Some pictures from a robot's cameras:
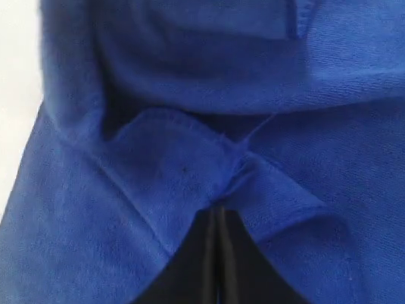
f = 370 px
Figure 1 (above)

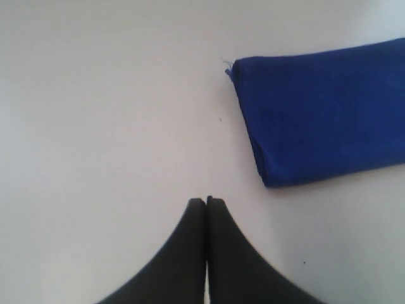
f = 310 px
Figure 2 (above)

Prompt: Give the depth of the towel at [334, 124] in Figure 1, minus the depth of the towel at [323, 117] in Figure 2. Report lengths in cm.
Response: -19.6 centimetres

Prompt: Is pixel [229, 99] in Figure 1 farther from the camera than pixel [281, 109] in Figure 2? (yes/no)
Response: No

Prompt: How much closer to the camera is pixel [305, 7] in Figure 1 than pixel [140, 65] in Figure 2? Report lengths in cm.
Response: 25.4 centimetres

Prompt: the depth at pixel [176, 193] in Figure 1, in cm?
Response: 19.5 centimetres

